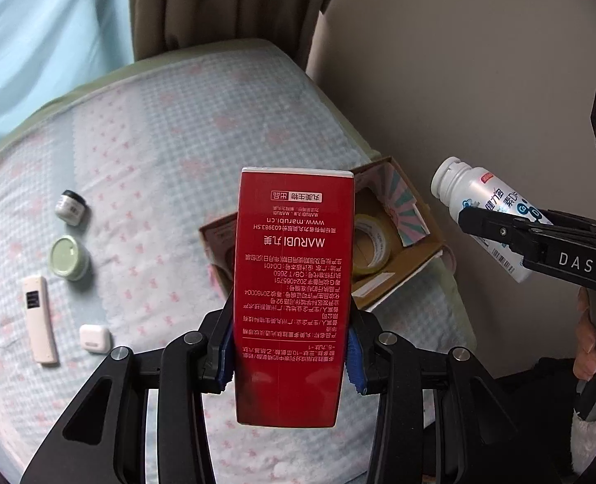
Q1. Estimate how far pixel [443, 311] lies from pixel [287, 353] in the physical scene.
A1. 44.0 centimeters.

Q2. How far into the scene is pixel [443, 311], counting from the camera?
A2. 41.1 centimeters.

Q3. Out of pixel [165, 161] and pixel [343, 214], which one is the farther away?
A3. Pixel [165, 161].

